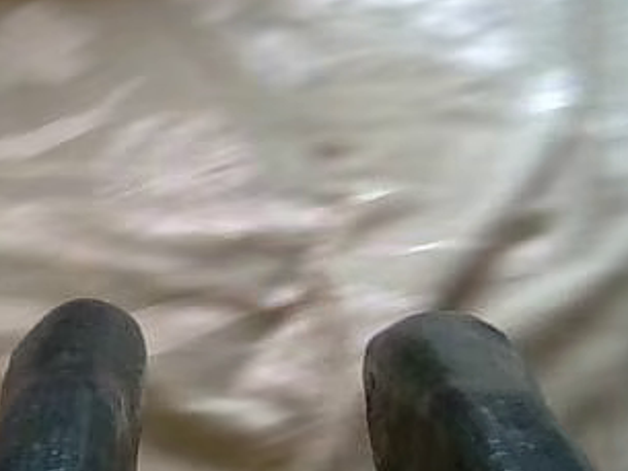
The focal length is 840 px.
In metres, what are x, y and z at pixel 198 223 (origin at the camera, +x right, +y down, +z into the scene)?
(-0.044, -0.005, 0.314)

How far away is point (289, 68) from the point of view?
0.344 metres

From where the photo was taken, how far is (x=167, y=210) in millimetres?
314

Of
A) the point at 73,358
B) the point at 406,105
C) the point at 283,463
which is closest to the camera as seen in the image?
the point at 73,358

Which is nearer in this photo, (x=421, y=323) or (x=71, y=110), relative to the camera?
(x=421, y=323)

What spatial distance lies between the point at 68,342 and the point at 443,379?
0.126 ft

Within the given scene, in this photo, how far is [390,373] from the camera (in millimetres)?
97

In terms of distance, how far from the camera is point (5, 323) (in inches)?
11.62

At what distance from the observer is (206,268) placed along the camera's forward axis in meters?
0.309

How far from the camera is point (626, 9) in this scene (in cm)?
36.0

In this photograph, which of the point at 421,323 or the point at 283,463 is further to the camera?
the point at 283,463

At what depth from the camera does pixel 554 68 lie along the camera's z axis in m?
0.346

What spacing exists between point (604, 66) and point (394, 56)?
8.0 cm

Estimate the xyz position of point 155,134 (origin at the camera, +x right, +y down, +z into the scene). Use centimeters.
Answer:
(-6.3, -4.0, 32.6)

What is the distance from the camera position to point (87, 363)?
7.9cm

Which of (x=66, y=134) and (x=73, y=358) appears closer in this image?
(x=73, y=358)

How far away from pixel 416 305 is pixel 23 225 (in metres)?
0.149

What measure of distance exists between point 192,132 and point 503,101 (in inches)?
4.76

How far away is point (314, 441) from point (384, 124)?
0.126m

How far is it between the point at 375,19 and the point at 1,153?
16.2 cm

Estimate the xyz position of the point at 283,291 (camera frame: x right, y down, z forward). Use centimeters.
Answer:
(-1.2, 2.1, 30.8)

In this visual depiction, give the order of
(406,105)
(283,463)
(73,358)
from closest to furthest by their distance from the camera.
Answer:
(73,358)
(283,463)
(406,105)

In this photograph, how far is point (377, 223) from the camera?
317mm
